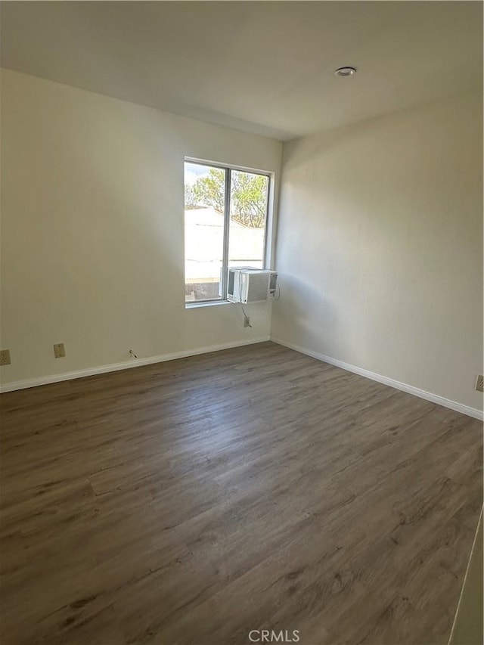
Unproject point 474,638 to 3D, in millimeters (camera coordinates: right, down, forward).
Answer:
(435, 591, 648)

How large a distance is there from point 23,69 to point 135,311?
1963mm

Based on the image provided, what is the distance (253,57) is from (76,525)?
2.70m

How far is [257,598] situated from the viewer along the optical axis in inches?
51.3

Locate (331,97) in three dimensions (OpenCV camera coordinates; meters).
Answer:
(0.69, -1.72, 2.66)

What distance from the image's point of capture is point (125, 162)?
3.03 meters

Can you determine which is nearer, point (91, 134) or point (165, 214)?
point (91, 134)

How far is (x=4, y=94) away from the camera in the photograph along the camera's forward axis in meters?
2.43

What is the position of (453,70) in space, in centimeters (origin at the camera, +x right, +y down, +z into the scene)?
(134, -159, 220)

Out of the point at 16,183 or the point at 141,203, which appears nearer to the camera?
the point at 16,183

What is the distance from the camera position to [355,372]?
3.54 meters

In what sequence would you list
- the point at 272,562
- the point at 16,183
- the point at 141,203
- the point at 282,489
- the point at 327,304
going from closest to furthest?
1. the point at 272,562
2. the point at 282,489
3. the point at 16,183
4. the point at 141,203
5. the point at 327,304

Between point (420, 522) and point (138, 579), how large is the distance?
1.31 m

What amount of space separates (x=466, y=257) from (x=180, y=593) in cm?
281

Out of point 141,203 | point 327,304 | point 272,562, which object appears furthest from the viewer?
point 327,304

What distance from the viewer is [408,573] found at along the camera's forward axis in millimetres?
1425

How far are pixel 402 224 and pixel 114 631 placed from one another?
321 cm

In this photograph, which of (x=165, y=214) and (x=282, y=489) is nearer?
(x=282, y=489)

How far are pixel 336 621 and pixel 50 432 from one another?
1.97 m

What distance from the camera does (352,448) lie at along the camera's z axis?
2.24 m

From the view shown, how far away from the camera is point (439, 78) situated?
230 centimetres

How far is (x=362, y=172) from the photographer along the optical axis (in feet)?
10.7

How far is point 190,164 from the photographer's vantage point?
11.5ft
